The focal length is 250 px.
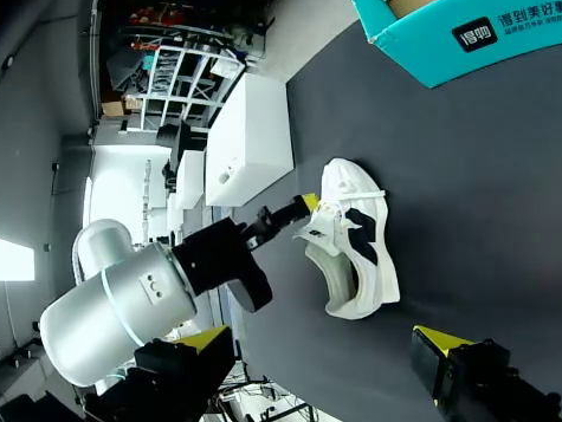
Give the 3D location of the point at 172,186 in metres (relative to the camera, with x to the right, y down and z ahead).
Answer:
(-1.643, -0.402, 3.482)

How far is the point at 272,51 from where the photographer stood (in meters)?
2.655

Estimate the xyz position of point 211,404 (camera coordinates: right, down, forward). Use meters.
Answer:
(-0.744, 1.737, 1.724)

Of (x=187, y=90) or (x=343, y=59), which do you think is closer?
(x=343, y=59)

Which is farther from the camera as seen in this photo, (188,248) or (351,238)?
(351,238)

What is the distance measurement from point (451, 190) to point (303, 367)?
588 millimetres

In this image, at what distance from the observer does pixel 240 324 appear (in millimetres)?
1000

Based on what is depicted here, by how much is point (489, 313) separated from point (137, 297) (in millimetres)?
422

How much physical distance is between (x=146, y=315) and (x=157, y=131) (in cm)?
481.8

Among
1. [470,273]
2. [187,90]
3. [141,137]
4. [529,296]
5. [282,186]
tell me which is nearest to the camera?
[529,296]

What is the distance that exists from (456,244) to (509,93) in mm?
244

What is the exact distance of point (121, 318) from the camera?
18.4 centimetres

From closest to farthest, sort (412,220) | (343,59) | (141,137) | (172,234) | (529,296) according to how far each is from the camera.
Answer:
(529,296)
(412,220)
(343,59)
(172,234)
(141,137)

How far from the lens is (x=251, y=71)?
124.82 inches

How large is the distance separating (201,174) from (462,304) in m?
1.643

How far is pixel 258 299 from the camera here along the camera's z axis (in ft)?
0.893

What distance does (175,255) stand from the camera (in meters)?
0.249

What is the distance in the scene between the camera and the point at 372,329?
0.407 metres

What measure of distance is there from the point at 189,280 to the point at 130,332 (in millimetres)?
86

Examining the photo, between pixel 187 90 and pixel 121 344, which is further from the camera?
pixel 187 90

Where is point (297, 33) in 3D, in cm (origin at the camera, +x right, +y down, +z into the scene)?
(8.1, -193.4, 219.7)

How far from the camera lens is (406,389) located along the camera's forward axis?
31.8 centimetres

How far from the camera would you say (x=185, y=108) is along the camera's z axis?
416.6 centimetres
